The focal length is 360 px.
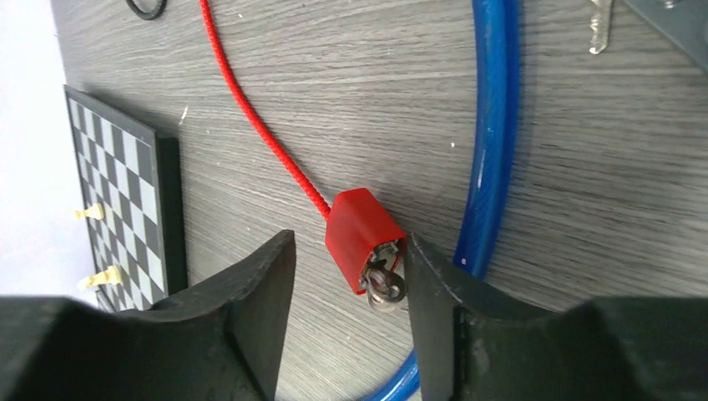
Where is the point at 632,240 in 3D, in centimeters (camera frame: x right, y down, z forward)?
(7.8, 1.1, 10.1)

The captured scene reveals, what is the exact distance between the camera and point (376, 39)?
0.147 m

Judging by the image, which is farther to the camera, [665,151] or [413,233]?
[413,233]

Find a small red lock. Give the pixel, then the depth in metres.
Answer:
[361,235], 0.137 metres

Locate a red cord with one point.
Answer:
(251, 109)

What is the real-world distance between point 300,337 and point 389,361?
0.073m

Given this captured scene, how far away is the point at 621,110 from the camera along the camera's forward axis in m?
0.097

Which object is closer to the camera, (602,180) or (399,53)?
(602,180)

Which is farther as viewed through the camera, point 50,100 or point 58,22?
point 50,100

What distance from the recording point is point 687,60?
8.6 cm

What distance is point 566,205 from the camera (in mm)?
110

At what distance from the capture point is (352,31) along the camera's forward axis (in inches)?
6.07

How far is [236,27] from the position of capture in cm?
21.2

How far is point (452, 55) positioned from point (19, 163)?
0.747 m

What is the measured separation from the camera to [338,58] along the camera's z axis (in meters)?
0.163

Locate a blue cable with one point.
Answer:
(493, 134)

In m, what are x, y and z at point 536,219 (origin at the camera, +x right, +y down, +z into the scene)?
(0.059, 0.006, 0.117)

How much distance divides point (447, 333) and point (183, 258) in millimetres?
316

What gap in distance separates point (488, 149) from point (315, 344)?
0.161 m

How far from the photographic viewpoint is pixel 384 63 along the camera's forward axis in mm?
146

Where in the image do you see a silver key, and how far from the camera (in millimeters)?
(386, 286), 138 millimeters
